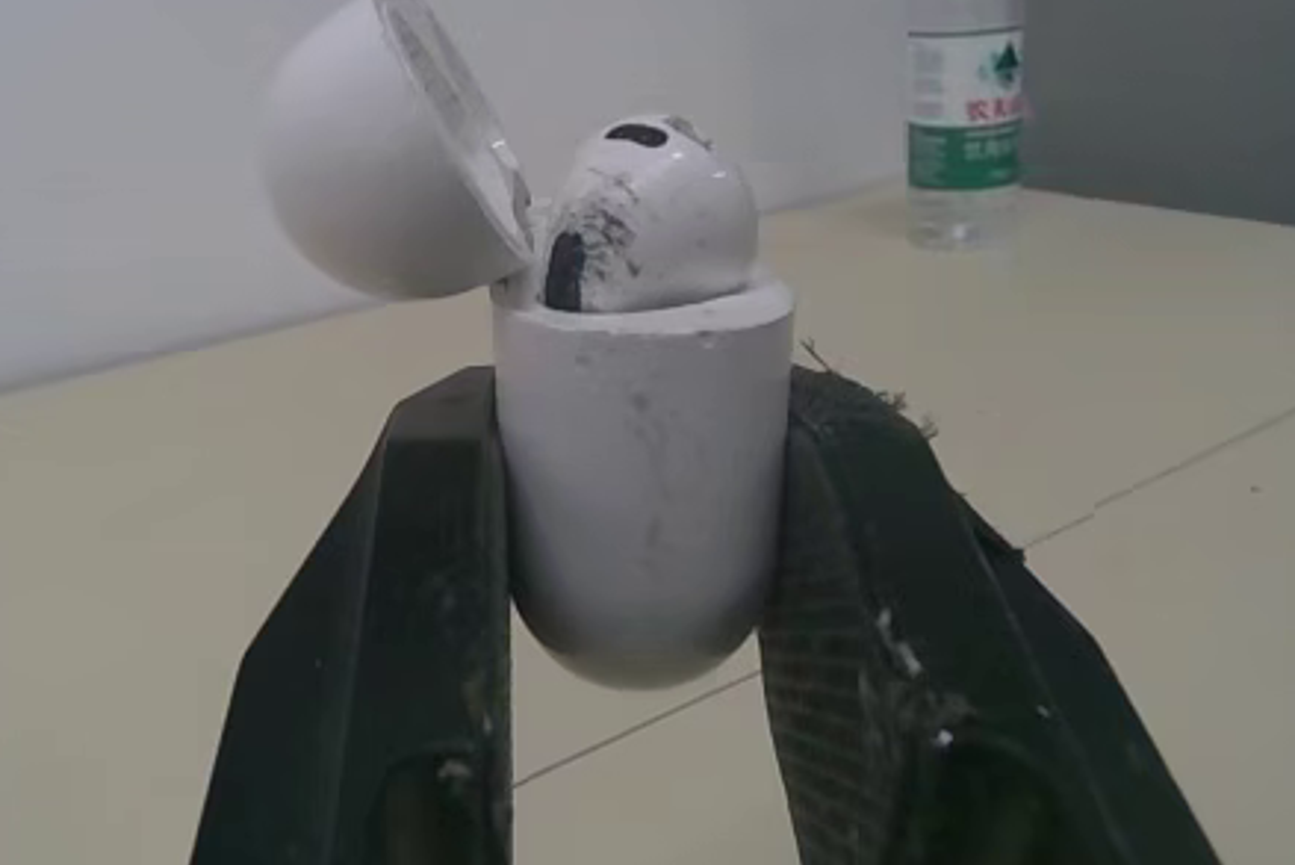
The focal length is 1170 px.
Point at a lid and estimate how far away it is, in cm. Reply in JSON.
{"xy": [393, 178], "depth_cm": 7.1}
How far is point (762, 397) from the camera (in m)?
0.075
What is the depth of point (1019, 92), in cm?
68.3
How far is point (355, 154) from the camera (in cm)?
7.1
